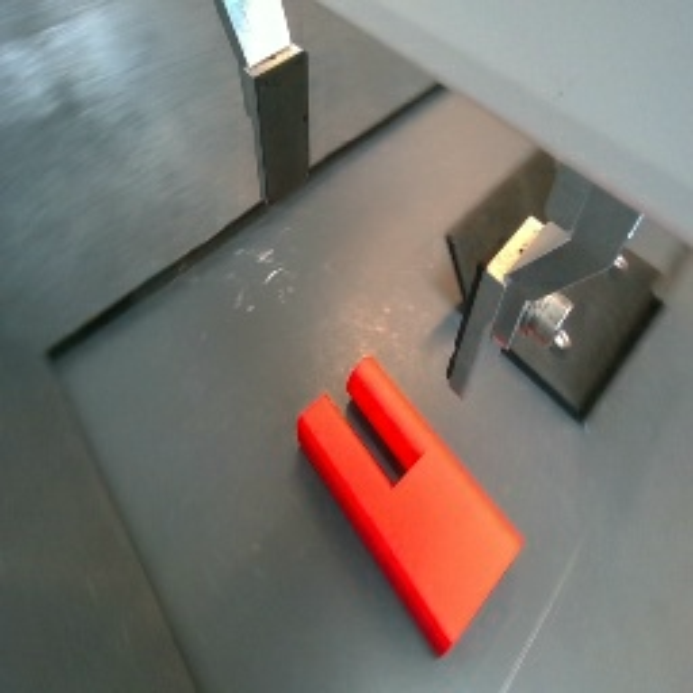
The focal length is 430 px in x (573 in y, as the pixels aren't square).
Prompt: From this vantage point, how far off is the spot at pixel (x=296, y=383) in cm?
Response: 24.3

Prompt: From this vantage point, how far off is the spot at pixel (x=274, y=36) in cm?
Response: 13.4

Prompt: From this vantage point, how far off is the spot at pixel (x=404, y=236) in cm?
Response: 30.3

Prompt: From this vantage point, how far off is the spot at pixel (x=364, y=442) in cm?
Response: 22.6

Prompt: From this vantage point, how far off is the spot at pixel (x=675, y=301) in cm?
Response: 27.9

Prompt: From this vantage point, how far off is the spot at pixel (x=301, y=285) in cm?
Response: 27.8

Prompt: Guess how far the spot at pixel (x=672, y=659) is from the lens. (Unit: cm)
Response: 18.1

